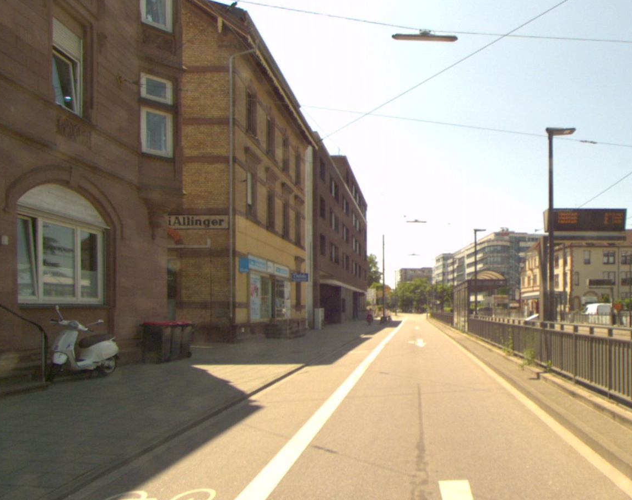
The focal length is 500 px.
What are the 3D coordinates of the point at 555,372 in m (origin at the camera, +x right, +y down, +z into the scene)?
(4.26, 2.15, 8.07)

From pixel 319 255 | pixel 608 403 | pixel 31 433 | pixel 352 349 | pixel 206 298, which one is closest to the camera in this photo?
pixel 608 403

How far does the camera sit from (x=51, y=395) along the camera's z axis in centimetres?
957

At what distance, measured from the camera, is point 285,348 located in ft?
65.8

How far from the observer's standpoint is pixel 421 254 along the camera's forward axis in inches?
2577

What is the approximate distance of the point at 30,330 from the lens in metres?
10.8

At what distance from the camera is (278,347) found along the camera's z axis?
20719 millimetres

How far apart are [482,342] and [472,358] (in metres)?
3.50

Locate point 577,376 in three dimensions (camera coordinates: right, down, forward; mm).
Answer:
(4004, 1904, 6870)

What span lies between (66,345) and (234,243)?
11.6m

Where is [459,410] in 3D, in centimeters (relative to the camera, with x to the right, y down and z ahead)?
(226, 248, 732)

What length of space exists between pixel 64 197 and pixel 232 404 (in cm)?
613

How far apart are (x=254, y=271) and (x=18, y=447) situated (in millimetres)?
16905

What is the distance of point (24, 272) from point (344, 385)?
659 cm

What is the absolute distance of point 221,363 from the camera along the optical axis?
48.9ft

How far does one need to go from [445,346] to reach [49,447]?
1513 centimetres

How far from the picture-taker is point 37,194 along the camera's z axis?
11335 millimetres

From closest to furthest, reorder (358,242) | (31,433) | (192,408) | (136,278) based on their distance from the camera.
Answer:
1. (31,433)
2. (192,408)
3. (136,278)
4. (358,242)

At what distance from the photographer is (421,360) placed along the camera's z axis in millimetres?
14575

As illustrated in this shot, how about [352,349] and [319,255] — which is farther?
[319,255]

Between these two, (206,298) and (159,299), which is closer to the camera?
(159,299)

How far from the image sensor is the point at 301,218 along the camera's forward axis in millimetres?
33368

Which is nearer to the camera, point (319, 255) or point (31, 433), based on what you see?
point (31, 433)
